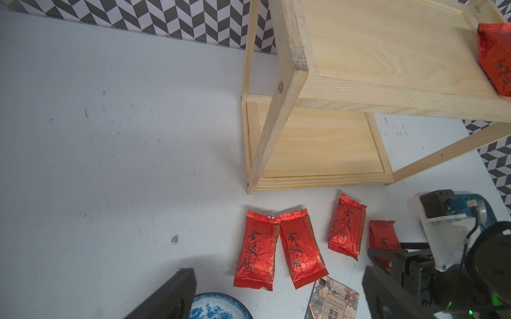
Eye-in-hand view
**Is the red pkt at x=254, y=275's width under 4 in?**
yes

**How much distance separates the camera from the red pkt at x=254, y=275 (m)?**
0.251 m or so.

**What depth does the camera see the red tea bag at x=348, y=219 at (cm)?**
Approximately 30.4 cm.

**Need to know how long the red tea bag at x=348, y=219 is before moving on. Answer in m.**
around 0.091 m

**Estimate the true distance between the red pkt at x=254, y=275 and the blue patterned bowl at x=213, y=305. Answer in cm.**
They're about 6.0 cm apart.

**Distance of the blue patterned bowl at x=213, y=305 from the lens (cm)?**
It's 22.8 cm away.

